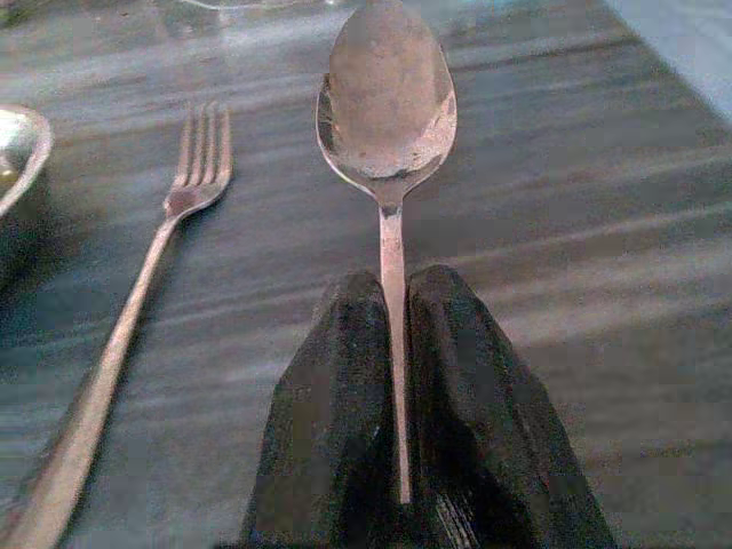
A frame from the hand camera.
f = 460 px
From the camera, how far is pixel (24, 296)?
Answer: 0.141 metres.
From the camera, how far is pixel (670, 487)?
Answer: 0.080 metres.
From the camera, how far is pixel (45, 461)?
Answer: 0.100 metres.
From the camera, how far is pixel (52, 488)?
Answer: 0.095 metres.
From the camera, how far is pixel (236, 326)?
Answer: 0.120 metres.
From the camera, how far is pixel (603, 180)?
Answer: 0.142 metres.
